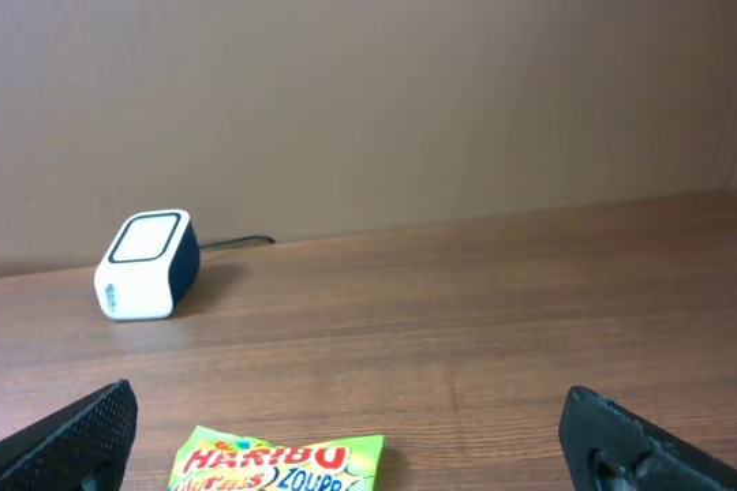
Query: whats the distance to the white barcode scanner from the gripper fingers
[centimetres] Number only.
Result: 44.3
